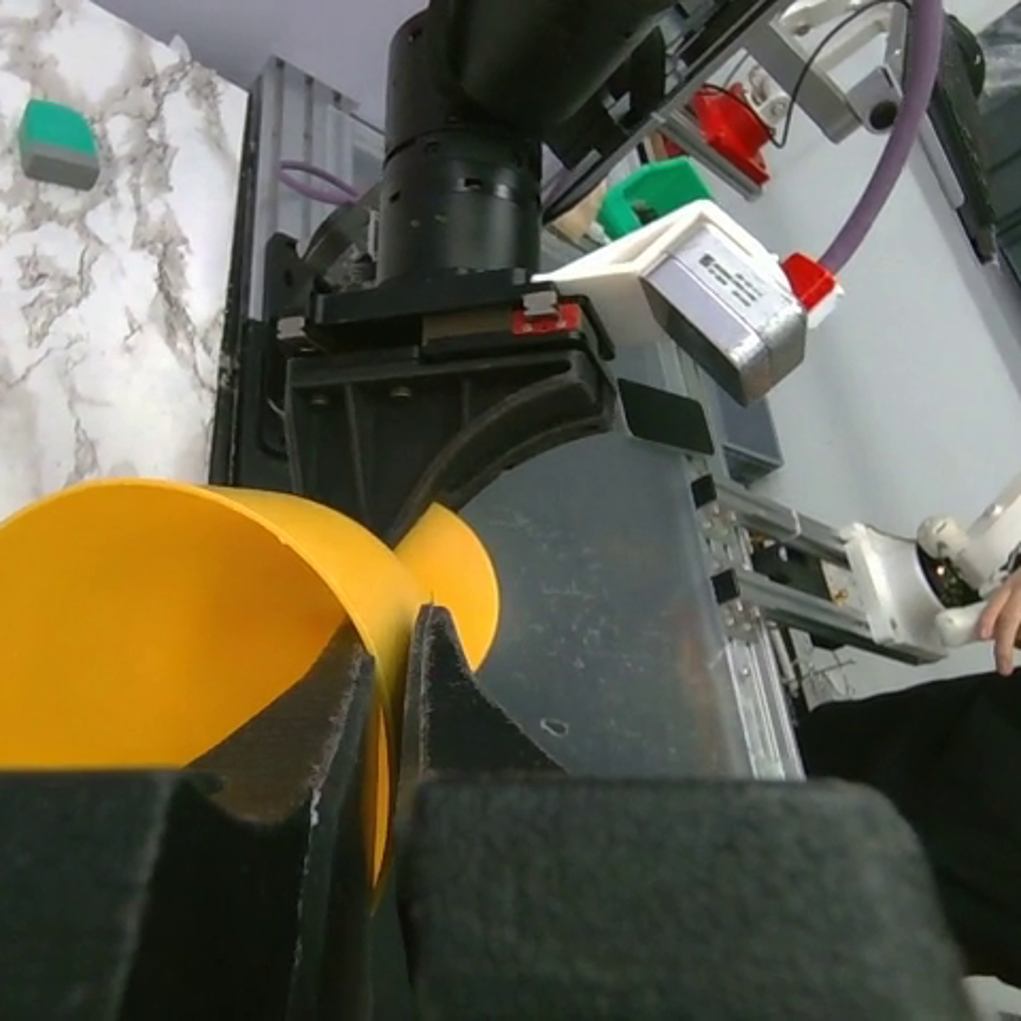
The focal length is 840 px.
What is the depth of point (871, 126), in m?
0.771
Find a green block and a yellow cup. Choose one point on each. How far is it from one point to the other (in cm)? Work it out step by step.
Green block: at (58, 149), depth ≈ 53.0 cm
Yellow cup: at (135, 615), depth ≈ 17.5 cm
Difference across the image ≈ 31.4 cm
Depth difference = 53.0 − 17.5 = 35.5 cm
Straight-line distance = √(difference across the image² + depth difference²) = √(31.4² + 35.5²) = 47.4 cm
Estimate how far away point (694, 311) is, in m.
0.226
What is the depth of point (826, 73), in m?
0.778
